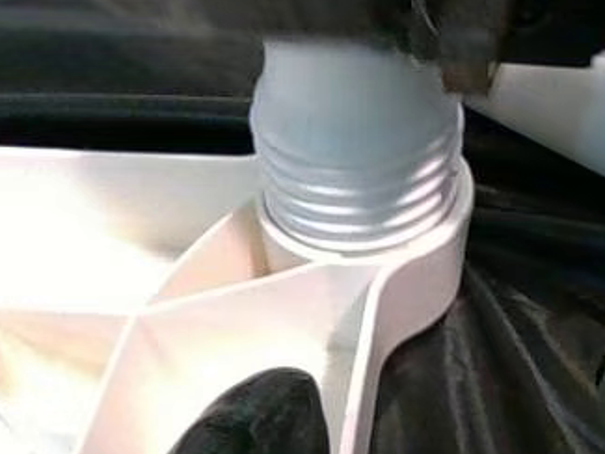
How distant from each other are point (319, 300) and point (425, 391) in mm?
37

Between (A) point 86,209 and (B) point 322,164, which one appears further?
(A) point 86,209

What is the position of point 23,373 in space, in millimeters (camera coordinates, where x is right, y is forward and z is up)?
(-64, 182, -34)

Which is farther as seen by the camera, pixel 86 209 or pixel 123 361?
pixel 86 209

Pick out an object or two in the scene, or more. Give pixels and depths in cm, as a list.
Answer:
- corner socket [425, 274]: 18.3 cm

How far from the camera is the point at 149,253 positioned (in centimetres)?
22.4

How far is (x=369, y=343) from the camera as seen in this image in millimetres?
166

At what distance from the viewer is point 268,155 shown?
17.7cm

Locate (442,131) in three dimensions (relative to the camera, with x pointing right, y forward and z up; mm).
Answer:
(31, 168, 21)

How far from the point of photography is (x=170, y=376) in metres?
0.177

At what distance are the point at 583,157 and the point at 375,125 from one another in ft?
0.283

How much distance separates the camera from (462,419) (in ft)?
0.594

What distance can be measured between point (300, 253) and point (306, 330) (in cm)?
1.8

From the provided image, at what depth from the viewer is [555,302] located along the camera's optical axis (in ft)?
0.659

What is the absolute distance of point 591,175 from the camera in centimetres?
22.7

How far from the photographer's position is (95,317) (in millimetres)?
173

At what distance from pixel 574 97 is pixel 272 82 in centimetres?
9.4
